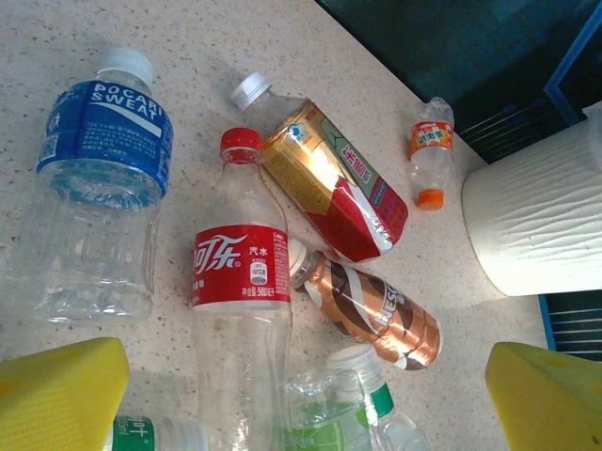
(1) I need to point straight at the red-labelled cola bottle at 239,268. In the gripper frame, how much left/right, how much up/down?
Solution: 3.9 cm left and 4.5 cm down
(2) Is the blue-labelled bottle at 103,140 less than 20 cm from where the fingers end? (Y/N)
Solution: Y
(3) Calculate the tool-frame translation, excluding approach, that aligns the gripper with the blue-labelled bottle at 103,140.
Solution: 9.8 cm left and 3.0 cm up
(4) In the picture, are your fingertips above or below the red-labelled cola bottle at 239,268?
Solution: below
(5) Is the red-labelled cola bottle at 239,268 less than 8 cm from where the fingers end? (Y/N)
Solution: N
